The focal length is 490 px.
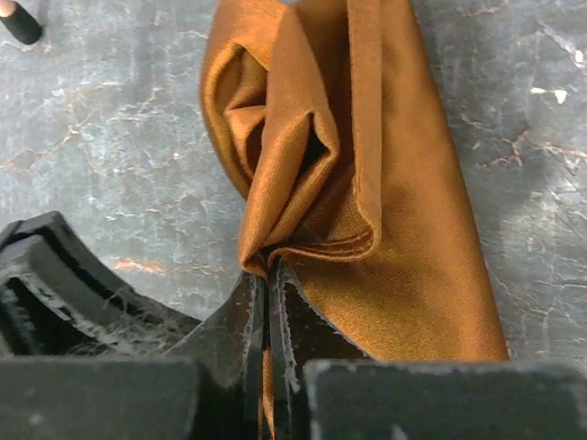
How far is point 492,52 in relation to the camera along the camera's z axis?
143 millimetres

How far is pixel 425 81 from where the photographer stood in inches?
5.82

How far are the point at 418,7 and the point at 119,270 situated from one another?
0.743 feet

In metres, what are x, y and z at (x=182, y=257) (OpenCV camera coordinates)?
(-0.058, 0.020, 0.252)

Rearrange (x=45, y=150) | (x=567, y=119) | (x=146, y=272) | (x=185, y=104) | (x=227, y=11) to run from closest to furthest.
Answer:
1. (x=567, y=119)
2. (x=227, y=11)
3. (x=185, y=104)
4. (x=146, y=272)
5. (x=45, y=150)

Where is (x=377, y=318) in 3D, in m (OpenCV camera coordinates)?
(0.026, 0.030, 0.151)

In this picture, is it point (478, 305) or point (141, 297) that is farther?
point (141, 297)

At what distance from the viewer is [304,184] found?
0.476 feet

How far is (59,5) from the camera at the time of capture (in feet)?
1.060

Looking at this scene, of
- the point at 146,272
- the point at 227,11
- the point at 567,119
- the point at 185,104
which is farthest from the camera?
the point at 146,272

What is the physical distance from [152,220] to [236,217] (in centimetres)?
7.0

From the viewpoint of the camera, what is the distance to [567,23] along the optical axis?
0.427ft

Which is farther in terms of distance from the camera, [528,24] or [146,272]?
[146,272]

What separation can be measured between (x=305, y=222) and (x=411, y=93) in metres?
0.050

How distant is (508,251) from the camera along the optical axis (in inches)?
5.72

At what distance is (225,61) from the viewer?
154 mm

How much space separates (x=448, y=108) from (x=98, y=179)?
0.754 ft

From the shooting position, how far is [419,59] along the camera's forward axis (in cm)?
14.8

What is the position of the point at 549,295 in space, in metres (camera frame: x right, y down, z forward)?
(0.071, 0.021, 0.139)

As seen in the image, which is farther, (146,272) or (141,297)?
(146,272)

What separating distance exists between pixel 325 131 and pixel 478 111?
0.047m

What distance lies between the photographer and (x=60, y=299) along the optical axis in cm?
12.7

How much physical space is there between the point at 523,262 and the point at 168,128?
0.180 m
